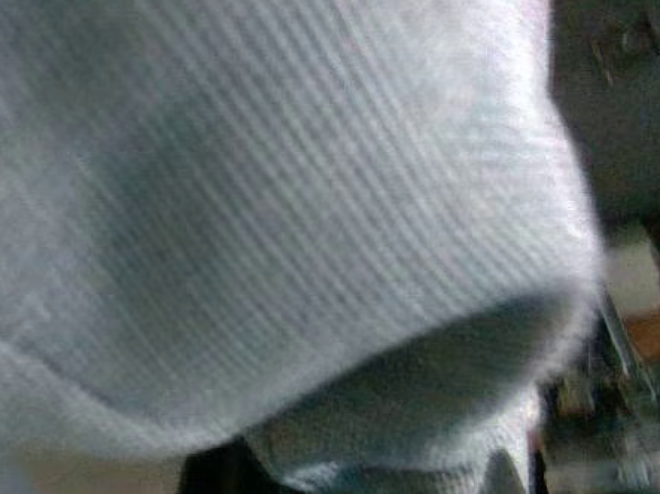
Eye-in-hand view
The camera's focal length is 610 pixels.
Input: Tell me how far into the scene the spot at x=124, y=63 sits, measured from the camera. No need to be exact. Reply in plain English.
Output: Its depth is about 6 cm.
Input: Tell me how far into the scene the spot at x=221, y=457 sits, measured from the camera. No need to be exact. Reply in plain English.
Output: Its depth is about 6 cm.
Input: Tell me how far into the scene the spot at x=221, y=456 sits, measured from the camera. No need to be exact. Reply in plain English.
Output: Its depth is about 6 cm.
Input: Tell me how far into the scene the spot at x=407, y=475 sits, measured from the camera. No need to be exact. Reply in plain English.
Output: Its depth is about 6 cm.
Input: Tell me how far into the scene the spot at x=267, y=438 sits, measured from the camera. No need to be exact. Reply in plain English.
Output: Its depth is about 6 cm.
